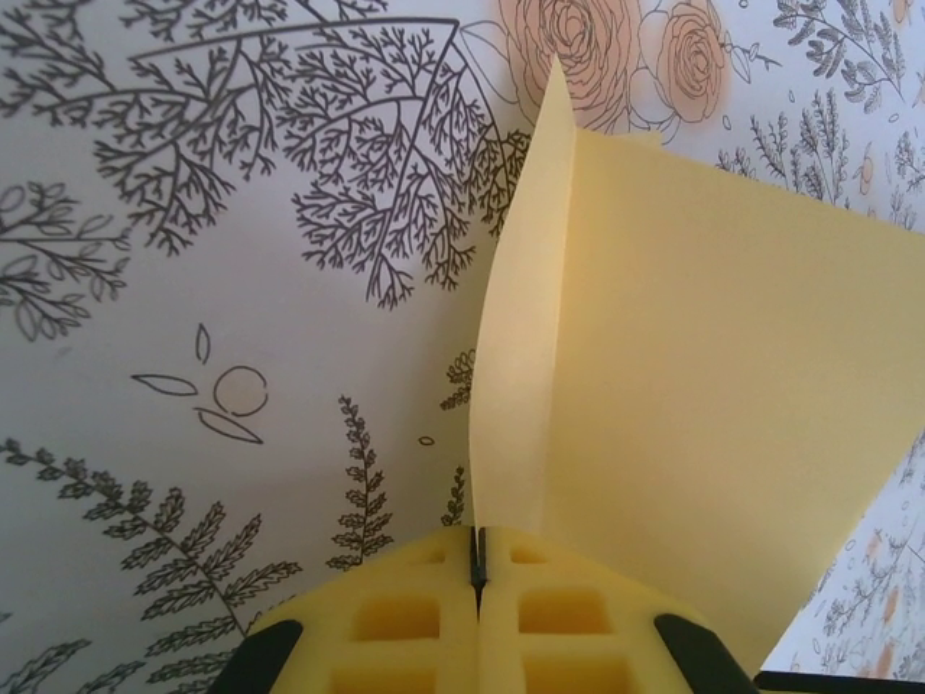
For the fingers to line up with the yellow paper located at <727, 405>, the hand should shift 44 mm right.
